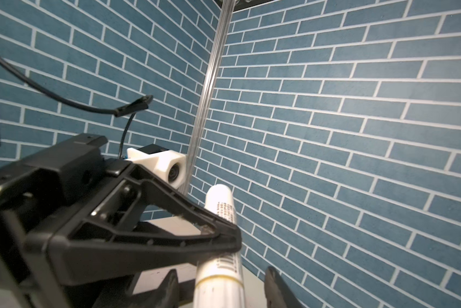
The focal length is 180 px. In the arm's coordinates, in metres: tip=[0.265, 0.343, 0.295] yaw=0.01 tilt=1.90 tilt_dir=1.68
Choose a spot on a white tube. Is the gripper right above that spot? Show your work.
White tube: pixel (219, 299)
Where the gripper would land: (217, 277)
Gap right in the picture ≈ 0.000 m
Gap up in the picture ≈ -0.015 m
Picture right, in the arm's axes = (cos(yaw), sin(yaw)) = (cos(0.01), sin(0.01)) = (1.000, 0.010)
Picture up, in the arm's axes = (-sin(yaw), cos(yaw)) = (-0.010, 1.000)
Move = gap right × picture right + gap up × picture up = 0.000 × (1.000, 0.010) + (-0.015) × (-0.010, 1.000) = (0.000, -0.015) m
New position = tip + move = (0.265, 0.343) + (0.000, -0.015) = (0.265, 0.328) m
Distance to move = √(0.000² + (-0.015)²) = 0.015 m
Lined up (within 0.02 m)? 0.015 < 0.02, so yes
